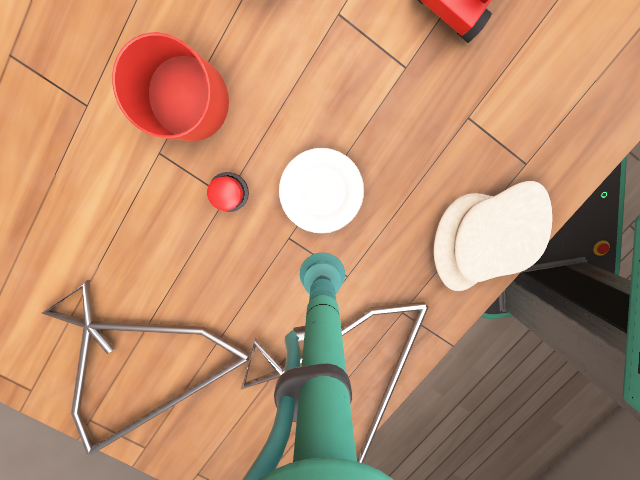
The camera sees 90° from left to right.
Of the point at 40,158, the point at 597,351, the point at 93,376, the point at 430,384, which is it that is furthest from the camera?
the point at 430,384

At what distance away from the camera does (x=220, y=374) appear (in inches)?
18.84

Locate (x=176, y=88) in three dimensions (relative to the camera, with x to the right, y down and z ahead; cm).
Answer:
(-17.5, -18.5, 38.9)

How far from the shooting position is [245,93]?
1.291 feet

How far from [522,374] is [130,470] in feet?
5.99

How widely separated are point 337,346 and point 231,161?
34.1 centimetres

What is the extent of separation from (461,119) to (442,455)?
1663 mm

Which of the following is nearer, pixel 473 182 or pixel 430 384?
pixel 473 182

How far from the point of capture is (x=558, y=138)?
0.41 meters

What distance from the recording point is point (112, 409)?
1.689ft

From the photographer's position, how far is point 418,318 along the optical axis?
1.512ft

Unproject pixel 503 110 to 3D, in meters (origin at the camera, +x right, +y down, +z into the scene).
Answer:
(0.229, -0.162, 0.399)

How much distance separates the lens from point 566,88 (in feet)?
1.29

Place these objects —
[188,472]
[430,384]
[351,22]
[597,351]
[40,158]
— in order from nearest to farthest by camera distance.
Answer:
[351,22] → [40,158] → [188,472] → [597,351] → [430,384]

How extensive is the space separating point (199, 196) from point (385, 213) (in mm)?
251

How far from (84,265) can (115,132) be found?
193 millimetres

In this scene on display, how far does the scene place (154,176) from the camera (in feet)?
1.38

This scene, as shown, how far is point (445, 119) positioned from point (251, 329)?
15.51 inches

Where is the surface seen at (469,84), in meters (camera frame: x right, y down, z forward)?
(0.183, -0.191, 0.391)

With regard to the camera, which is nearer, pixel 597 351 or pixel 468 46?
pixel 468 46

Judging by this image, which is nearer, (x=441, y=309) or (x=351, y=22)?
(x=351, y=22)

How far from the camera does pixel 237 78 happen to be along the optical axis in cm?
38.9

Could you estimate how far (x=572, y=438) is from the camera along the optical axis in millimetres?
1485
